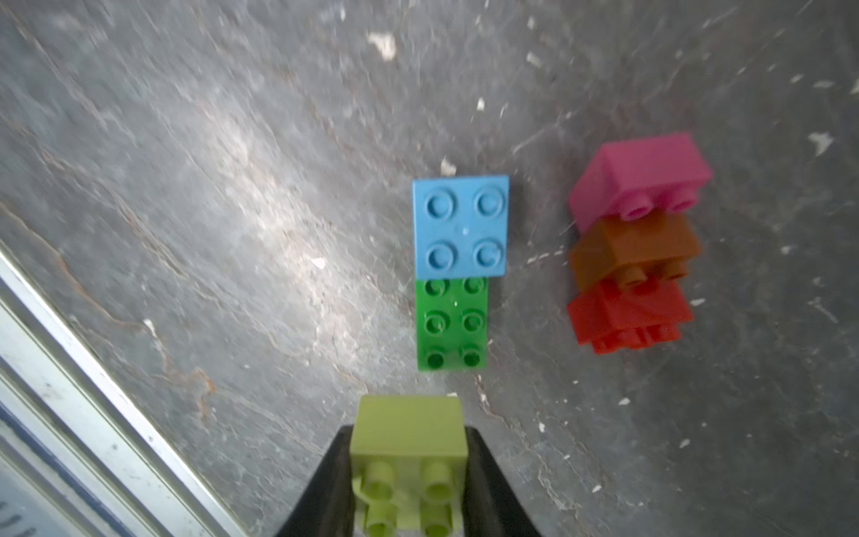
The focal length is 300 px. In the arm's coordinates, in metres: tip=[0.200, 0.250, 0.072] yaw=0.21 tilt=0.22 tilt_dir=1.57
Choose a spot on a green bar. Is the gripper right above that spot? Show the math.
Green bar: at (453, 326)
Going straight down, the gripper lands at: (415, 441)
Error right in the picture ≈ 0.018 m
Error up in the picture ≈ 0.019 m
Picture right, in the arm's axes = (cos(yaw), sin(yaw)) = (cos(0.21), sin(0.21)) = (0.978, 0.208)
Picture up, in the arm's axes = (-sin(yaw), cos(yaw)) = (-0.208, 0.978)
Move = error right · picture right + error up · picture up = 0.018 · (0.978, 0.208) + 0.019 · (-0.208, 0.978) = (0.014, 0.022) m
Target = tip + move = (0.200, 0.250) + (0.014, 0.022) = (0.214, 0.272) m
Distance to move = √(0.014² + 0.022²) = 0.026 m
Lined up (within 0.02 m)? 0.026 ≥ 0.02, so no
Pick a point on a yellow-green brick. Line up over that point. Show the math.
Yellow-green brick: at (409, 425)
Going straight down, the gripper lands at: (415, 441)
Error right in the picture ≈ -0.003 m
Error up in the picture ≈ 0.012 m
Picture right, in the arm's axes = (cos(yaw), sin(yaw)) = (cos(0.21), sin(0.21)) = (0.978, 0.208)
Picture up, in the arm's axes = (-sin(yaw), cos(yaw)) = (-0.208, 0.978)
Move = error right · picture right + error up · picture up = -0.003 · (0.978, 0.208) + 0.012 · (-0.208, 0.978) = (-0.005, 0.011) m
Target = tip + move = (0.200, 0.250) + (-0.005, 0.011) = (0.195, 0.261) m
Distance to move = √((-0.005)² + 0.011²) = 0.012 m
Lined up before moving (within 0.02 m)? 0.012 < 0.02, so yes
